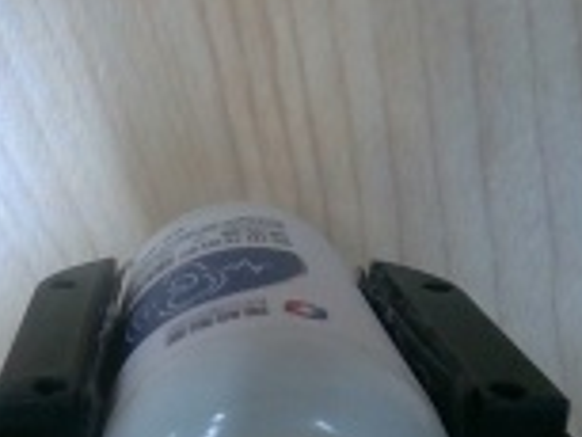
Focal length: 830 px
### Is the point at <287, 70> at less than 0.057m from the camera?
No

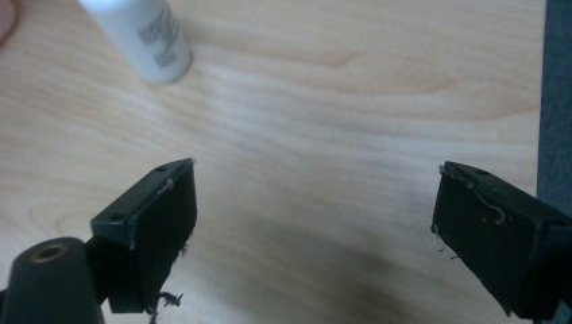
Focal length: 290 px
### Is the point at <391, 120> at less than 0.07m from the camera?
No

